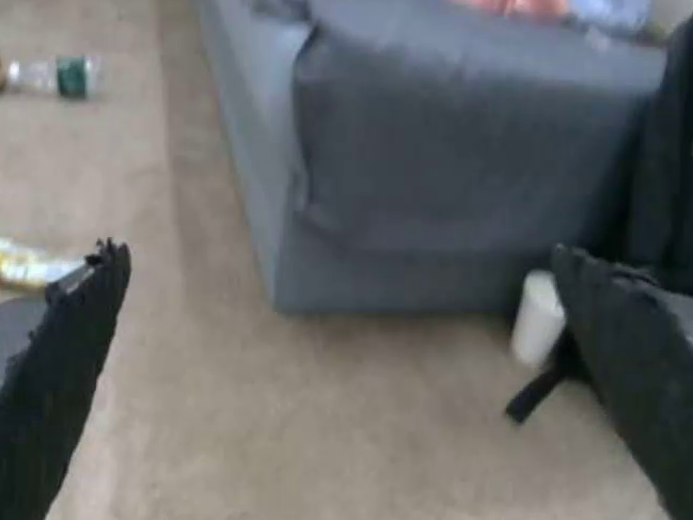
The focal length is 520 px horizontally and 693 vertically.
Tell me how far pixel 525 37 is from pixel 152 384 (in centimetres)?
60.2

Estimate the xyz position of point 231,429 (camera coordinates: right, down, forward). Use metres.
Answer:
(-0.130, 0.143, 0.570)

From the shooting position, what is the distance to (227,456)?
54.6 cm

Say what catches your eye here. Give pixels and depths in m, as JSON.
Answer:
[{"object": "white cup", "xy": [538, 317], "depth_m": 0.743}]

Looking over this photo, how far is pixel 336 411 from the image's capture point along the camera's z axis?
62.6 centimetres

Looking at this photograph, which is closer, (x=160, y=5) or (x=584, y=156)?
(x=584, y=156)

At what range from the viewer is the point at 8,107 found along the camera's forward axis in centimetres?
95.9

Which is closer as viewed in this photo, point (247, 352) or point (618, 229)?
point (247, 352)

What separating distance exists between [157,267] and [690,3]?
1.007 m

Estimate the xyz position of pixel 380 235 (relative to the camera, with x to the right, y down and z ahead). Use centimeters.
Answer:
(3.9, -2.2, 63.0)

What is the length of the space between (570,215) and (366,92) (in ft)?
1.134

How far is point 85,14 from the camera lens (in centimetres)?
143.1

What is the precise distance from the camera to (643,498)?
0.656 m

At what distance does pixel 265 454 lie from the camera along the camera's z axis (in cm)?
56.0

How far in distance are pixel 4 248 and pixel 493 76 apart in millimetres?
653

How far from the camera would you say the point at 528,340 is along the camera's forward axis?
761 mm

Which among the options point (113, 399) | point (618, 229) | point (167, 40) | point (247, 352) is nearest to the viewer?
point (113, 399)

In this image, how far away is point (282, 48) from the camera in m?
0.580
